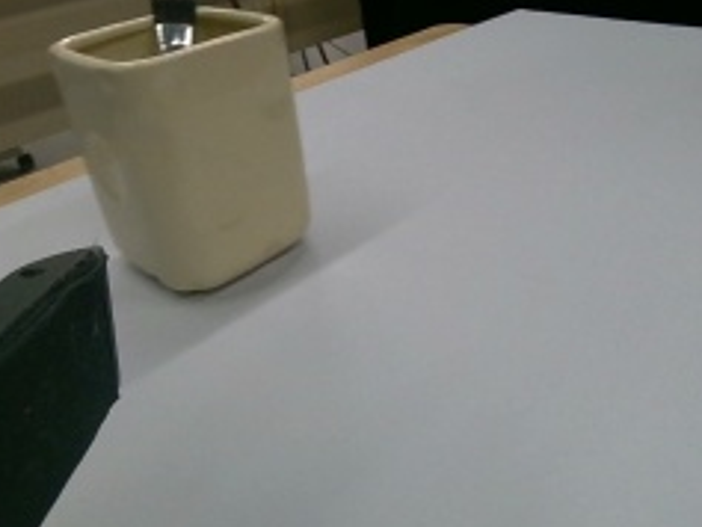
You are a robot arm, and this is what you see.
Compare the depth of pixel (576,170) and pixel (114,415); which is closer to the camera?
A. pixel (576,170) B. pixel (114,415)
B.
What distance separates pixel (502,140) from pixel (96,72)?
A. 14 cm B. 25 cm
B.
Camera distance of pixel (155,149)?
A. 6 cm B. 25 cm C. 12 cm
B.
